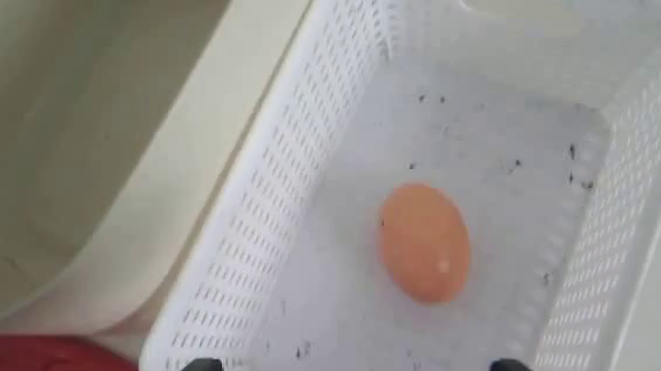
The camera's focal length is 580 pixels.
Jaw opening for the egg at pixel x=425, y=243 (cm)?
Answer: ~4.4 centimeters.
What distance separates the egg at pixel x=425, y=243 from the camera (cm)?
Answer: ~28.1 centimeters.
